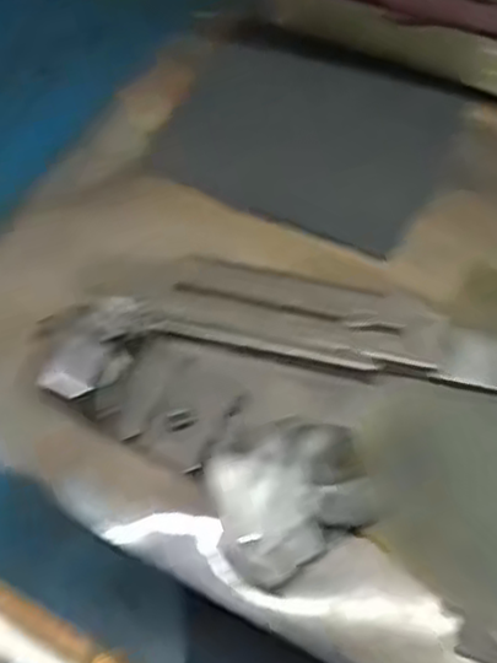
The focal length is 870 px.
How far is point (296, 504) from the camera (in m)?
0.462
